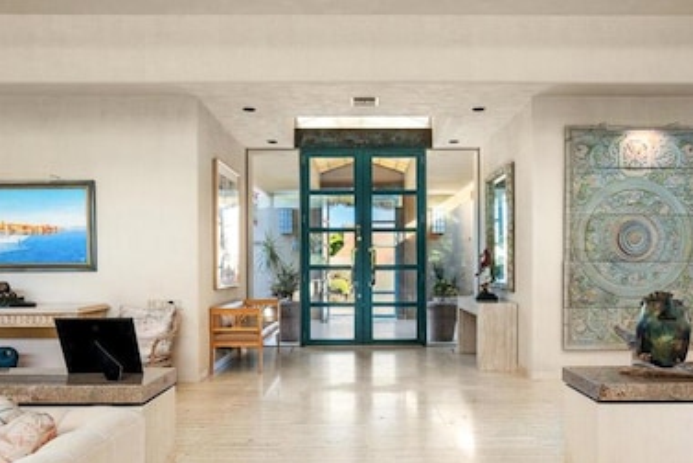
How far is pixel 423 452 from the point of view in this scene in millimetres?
3521

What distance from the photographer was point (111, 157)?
20.1 ft

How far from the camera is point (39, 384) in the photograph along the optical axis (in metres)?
2.74

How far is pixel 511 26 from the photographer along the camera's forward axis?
5.47 meters

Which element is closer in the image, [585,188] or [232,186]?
[585,188]

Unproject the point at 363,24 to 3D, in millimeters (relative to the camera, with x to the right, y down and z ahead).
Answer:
(151, -1761, 5428)

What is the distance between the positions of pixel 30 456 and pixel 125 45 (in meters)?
4.35

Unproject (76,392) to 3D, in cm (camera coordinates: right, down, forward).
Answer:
(-120, 72, 269)

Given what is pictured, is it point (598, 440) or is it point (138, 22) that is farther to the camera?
point (138, 22)

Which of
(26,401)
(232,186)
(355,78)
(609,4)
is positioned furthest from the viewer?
(232,186)

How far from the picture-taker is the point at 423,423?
421cm

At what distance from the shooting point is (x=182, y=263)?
6.06 metres

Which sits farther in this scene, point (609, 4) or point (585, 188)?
point (585, 188)

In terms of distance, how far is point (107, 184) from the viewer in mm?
6120

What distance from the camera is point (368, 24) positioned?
5431 millimetres

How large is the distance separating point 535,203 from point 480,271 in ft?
4.82

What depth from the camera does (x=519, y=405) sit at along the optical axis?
187 inches

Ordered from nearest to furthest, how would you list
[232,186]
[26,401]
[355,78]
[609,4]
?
[26,401] < [609,4] < [355,78] < [232,186]

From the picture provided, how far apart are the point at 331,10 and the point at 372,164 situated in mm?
4734

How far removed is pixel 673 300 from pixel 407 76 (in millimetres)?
3240

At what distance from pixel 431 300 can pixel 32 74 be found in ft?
19.0

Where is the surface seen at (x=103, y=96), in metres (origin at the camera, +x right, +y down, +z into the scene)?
(-2.33, -1.28, 6.08)

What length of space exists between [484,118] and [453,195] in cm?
286
